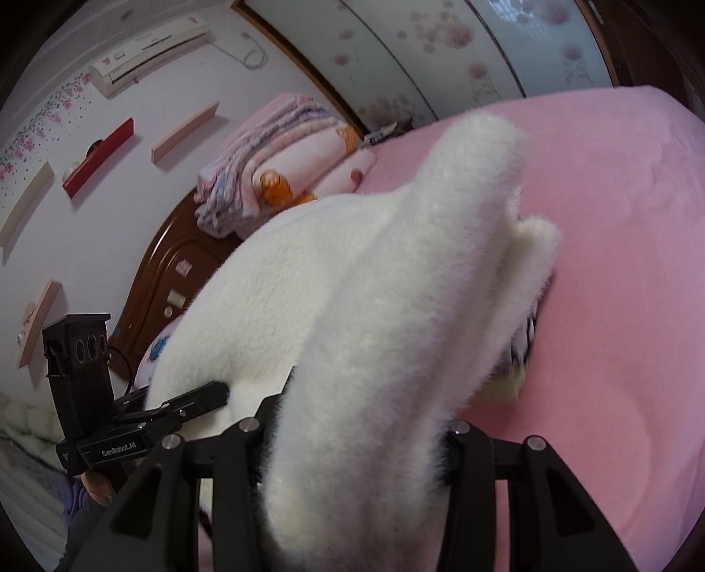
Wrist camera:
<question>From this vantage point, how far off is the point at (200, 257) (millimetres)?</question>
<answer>Around 1126 millimetres</answer>
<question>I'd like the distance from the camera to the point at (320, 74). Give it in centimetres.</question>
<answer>Around 162.8 centimetres</answer>
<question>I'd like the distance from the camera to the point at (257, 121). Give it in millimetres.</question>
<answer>Around 902 millimetres</answer>
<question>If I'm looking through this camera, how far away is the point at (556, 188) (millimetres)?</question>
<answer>Around 403 millimetres</answer>
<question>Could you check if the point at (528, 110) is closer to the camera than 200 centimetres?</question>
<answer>Yes</answer>
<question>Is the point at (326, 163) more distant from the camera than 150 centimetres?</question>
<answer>No</answer>
